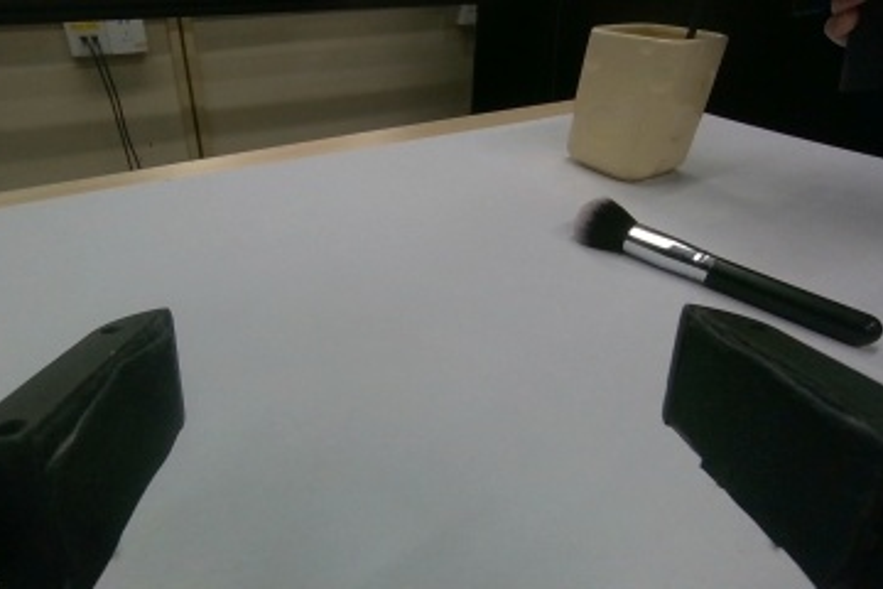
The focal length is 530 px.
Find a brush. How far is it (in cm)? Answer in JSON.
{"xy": [609, 231], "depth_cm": 33.8}
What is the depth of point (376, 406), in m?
0.231
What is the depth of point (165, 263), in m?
0.324
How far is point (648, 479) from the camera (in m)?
0.201
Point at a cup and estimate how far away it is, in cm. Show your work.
Pixel: (651, 67)
Opposite edges: (580, 81), (701, 114)
Apparent size = sqrt((701 - 580)^2 + (114 - 81)^2) = 125 px
Actual size ≈ 9.8 cm
Distance from the camera = focal length * actual size / apparent size = 530 * 9.8 / 125 = 41.6 cm
